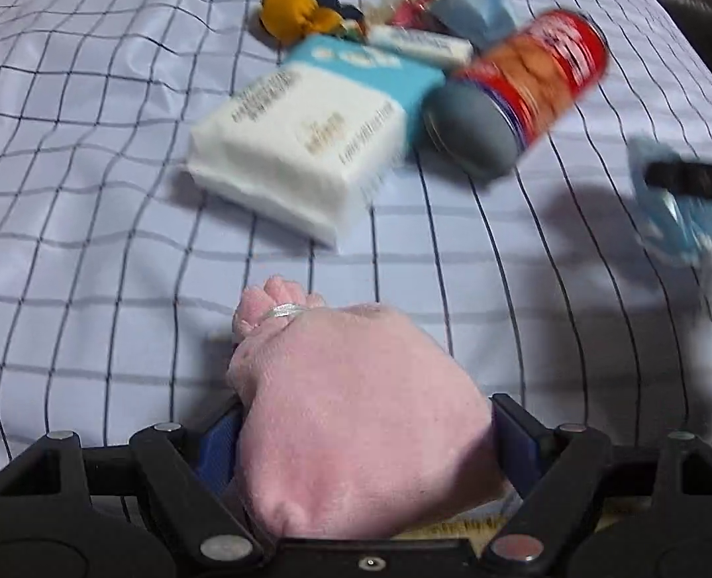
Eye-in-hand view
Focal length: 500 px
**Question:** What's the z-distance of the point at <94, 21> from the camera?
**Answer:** 33.5cm

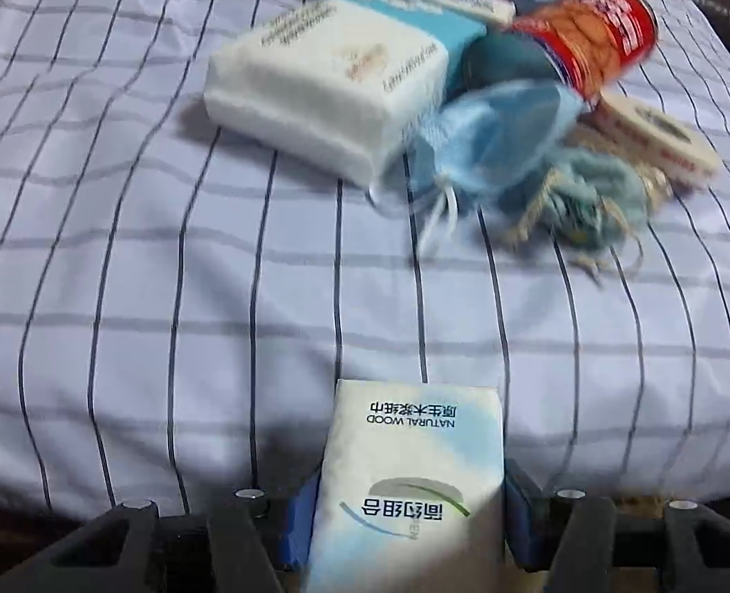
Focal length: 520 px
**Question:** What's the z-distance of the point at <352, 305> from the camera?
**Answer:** 21.2cm

